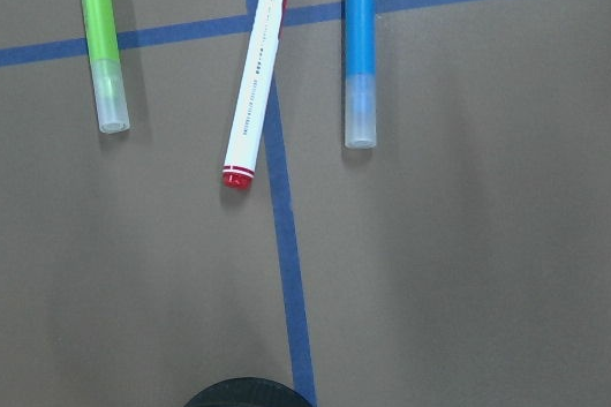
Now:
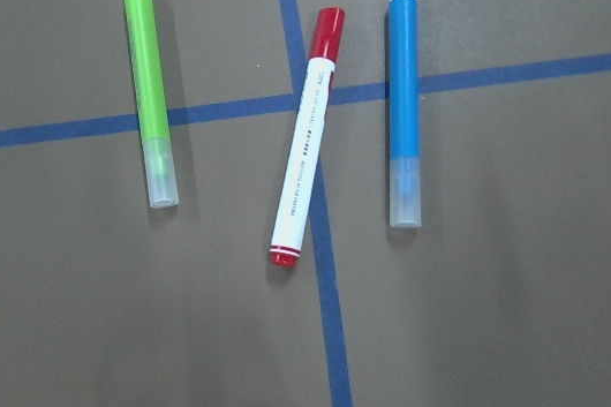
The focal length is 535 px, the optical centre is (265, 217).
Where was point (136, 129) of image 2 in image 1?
[85, 53]
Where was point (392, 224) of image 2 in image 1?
[347, 143]
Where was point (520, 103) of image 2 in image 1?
[478, 21]
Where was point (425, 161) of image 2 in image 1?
[382, 81]
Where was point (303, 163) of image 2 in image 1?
[256, 81]
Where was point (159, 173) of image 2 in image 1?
[108, 96]
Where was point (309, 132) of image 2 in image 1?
[262, 50]
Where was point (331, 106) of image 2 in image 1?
[286, 26]
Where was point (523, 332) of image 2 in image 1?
[478, 249]
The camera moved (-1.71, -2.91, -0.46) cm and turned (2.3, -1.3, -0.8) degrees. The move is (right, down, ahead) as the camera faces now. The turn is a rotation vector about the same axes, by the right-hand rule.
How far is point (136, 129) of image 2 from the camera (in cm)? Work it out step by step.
Match in image 1: (85, 53)
Lens distortion: small
With the camera's turn undone = (85, 53) rotated by (-2.3, 1.3, 0.8) degrees = (102, 75)
Disparity in y = 75 − 129 = -54 px
Pixels from centre = 75 − 217 = -142 px
Depth = (focal length × move down − pixels from centre × move ahead) / disparity = (535 × (-2.91) − (-142) × (-0.46)) / (-54) = (-1556.85 − 65.32) / (-54) = -1622.17 / (-54) = 30.0 cm
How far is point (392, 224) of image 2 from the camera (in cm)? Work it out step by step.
Match in image 1: (347, 143)
Lens distortion: small
With the camera's turn undone = (347, 143) rotated by (-2.3, 1.3, 0.8) degrees = (360, 166)
Disparity in y = 166 − 224 = -58 px
Pixels from centre = 166 − 217 = -51 px
Depth = (focal length × move down − pixels from centre × move ahead) / disparity = (535 × (-2.91) − (-51) × (-0.46)) / (-58) = (-1556.85 − 23.46) / (-58) = -1580.31 / (-58) = 27.2 cm
